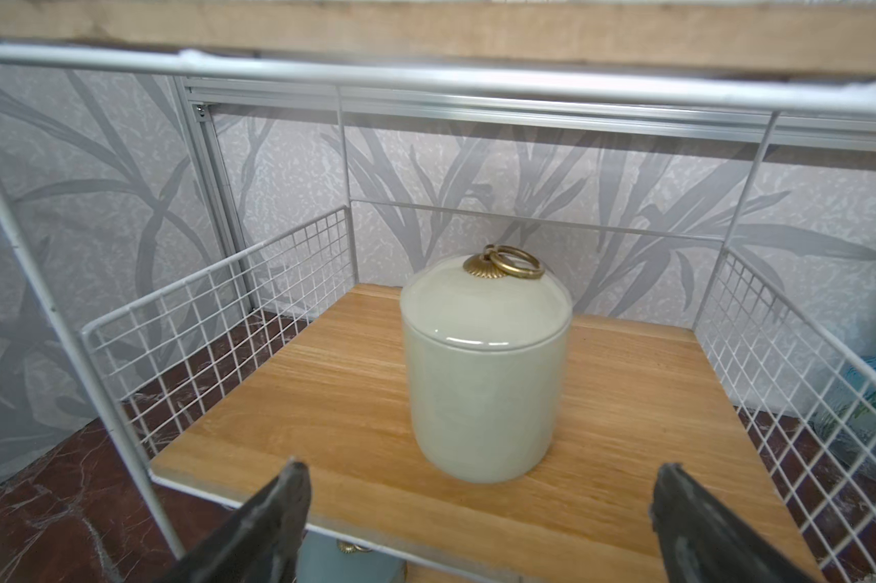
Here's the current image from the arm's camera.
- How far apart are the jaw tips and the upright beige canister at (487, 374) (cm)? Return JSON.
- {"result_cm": 3.9}
